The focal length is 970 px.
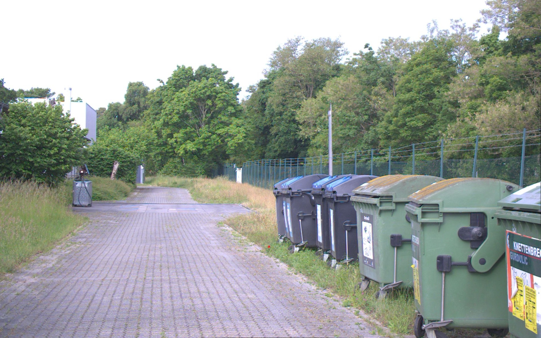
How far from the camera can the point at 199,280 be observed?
13366 millimetres

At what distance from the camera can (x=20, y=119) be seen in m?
35.8

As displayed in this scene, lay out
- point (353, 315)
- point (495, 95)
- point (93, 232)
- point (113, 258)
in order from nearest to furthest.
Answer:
point (353, 315) → point (113, 258) → point (93, 232) → point (495, 95)

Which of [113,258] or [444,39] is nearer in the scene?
[113,258]

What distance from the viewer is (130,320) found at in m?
9.51

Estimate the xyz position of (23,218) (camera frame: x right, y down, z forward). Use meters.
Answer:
(-5.19, 1.11, 20.41)

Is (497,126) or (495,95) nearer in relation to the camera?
(497,126)

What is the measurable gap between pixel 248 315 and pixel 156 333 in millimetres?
1586

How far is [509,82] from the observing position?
55105mm

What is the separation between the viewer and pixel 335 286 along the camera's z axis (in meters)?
12.5

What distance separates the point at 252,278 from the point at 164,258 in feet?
10.7

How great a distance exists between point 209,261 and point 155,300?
5.57m

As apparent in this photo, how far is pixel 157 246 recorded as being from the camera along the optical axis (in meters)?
20.4

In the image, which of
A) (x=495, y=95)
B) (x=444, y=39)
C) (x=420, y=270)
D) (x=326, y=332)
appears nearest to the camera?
(x=420, y=270)

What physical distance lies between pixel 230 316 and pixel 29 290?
3315 millimetres

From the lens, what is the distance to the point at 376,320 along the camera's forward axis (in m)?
9.90

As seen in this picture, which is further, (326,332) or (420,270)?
(326,332)

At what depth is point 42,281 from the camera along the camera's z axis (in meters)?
13.1

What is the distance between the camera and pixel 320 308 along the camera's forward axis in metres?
10.8

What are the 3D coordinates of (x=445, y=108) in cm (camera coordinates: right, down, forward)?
(1161, -371, 6343)

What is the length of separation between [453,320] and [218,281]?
604cm

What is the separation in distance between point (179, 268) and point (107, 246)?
5494 mm

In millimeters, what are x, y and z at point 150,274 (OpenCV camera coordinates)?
(-1771, 1617, 14472)
